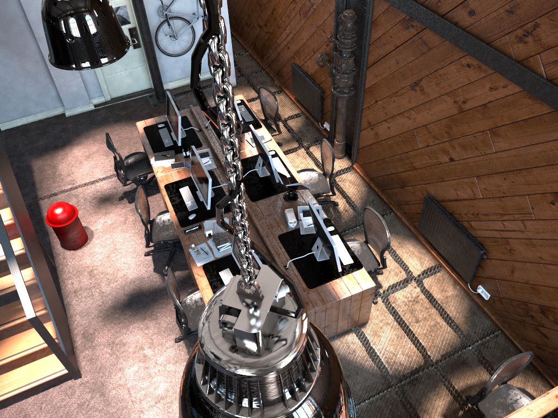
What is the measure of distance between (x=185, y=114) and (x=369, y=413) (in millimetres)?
4995

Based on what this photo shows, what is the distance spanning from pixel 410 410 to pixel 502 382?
3.19ft

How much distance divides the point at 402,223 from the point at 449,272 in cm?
98

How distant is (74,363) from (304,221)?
3061 mm

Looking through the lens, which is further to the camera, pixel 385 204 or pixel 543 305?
pixel 385 204

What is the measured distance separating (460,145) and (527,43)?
1.38m

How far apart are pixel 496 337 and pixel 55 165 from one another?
272 inches

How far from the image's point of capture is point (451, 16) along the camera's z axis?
185 inches

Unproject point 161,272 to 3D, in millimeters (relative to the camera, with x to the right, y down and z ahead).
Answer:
(-1540, 829, 6309)

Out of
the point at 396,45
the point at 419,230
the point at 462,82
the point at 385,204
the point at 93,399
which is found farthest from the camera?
the point at 385,204

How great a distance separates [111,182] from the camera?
757 centimetres

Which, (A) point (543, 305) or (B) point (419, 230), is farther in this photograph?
(B) point (419, 230)

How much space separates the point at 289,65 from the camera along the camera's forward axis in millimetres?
8645

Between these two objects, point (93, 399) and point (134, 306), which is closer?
point (93, 399)

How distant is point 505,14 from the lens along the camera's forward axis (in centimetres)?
411

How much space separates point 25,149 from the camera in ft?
26.9

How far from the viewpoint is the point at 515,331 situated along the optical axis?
5426 millimetres

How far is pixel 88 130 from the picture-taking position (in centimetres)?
852

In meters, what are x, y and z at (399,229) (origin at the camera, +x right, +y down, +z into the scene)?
(1.67, 0.29, 6.68)

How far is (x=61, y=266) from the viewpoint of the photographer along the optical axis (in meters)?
6.44

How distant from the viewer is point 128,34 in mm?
8543

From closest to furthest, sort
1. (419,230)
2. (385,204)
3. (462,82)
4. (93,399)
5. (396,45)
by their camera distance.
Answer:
1. (462,82)
2. (93,399)
3. (396,45)
4. (419,230)
5. (385,204)

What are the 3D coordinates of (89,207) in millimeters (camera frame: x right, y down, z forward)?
(-2827, -28, 7194)
